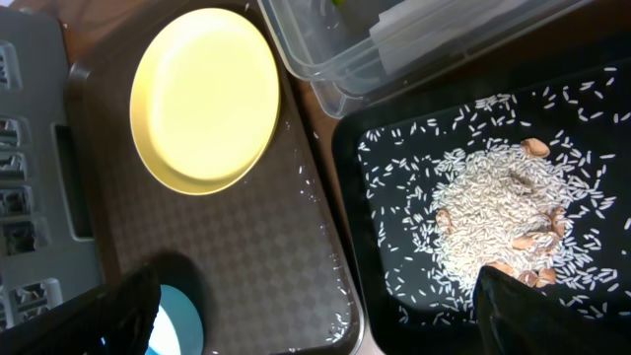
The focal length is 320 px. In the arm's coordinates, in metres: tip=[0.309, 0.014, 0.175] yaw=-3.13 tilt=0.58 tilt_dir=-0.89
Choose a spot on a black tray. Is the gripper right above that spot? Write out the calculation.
Black tray: at (410, 338)
Going straight down, the gripper lands at: (397, 223)
Gap right in the picture ~ 0.011 m
Gap up in the picture ~ -0.089 m
Picture right, in the arm's axes = (cos(yaw), sin(yaw)) = (cos(-3.13), sin(-3.13)) = (-1.000, -0.012)
Picture up, in the arm's axes = (-sin(yaw), cos(yaw)) = (0.012, -1.000)
Move = gap right * picture right + gap up * picture up = 0.011 * (-1.000, -0.012) + (-0.089) * (0.012, -1.000) = (-0.012, 0.089) m
New position = tip + move = (0.309, 0.014) + (-0.012, 0.089) = (0.297, 0.103) m
Length of the move = sqrt((-0.012)**2 + 0.089**2) = 0.090 m
Lined up (within 0.02 m)? 0.090 >= 0.02, so no
